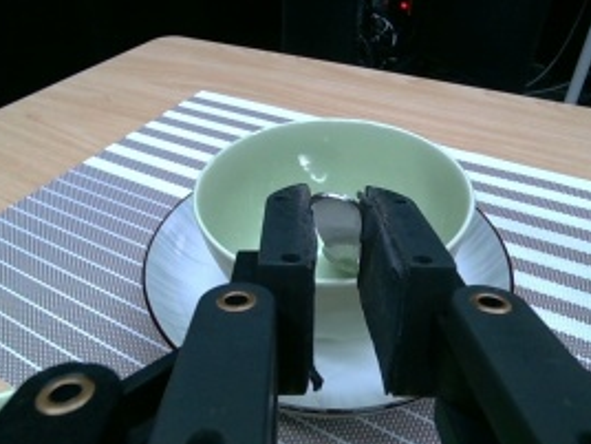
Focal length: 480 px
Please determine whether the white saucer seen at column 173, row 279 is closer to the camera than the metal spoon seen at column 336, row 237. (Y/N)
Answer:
N.
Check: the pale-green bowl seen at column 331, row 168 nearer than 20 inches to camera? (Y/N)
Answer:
Y.
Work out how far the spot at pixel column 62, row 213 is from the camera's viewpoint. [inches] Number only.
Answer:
12.6
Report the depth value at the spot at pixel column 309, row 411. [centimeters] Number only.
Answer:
19.0
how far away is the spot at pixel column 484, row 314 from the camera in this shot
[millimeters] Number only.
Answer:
68
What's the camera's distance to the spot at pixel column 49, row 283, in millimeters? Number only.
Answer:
270
